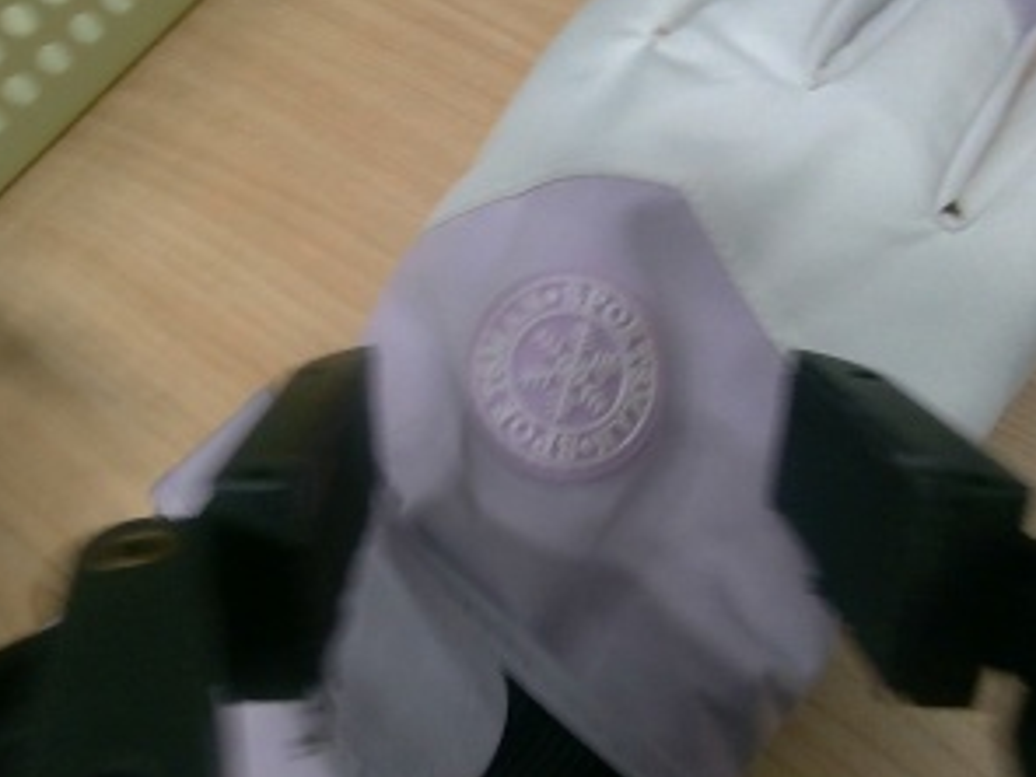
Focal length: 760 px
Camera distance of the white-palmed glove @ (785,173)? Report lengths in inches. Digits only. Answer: 4.6
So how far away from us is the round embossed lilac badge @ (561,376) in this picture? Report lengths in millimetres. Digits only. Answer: 109
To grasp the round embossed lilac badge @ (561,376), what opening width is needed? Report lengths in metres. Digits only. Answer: 0.028
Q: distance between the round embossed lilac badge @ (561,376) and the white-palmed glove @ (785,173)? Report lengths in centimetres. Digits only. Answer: 4.8
